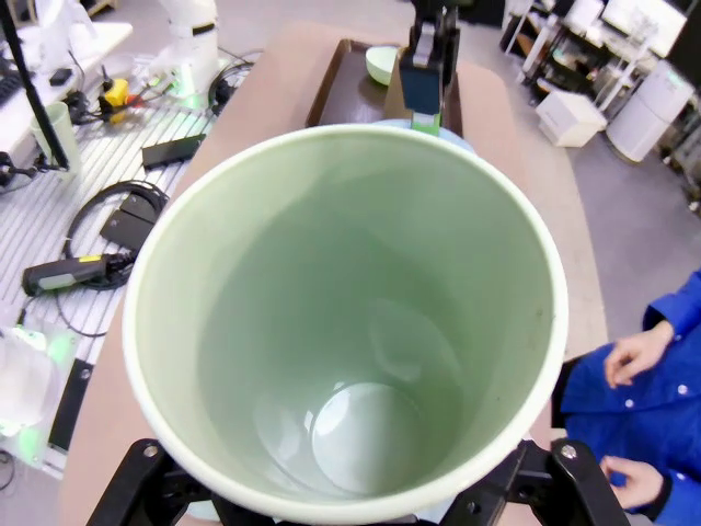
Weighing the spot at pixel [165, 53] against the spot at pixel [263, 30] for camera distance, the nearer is the spot at pixel [165, 53].
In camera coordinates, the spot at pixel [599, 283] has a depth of 1879 millimetres.
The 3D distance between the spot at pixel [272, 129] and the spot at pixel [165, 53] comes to 445 millimetres.
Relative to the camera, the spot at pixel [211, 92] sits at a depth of 843 millimetres.
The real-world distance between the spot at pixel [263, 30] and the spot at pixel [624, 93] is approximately 2949 millimetres.
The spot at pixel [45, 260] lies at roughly 590 millimetres from the camera.
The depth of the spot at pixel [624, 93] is 2570 millimetres.
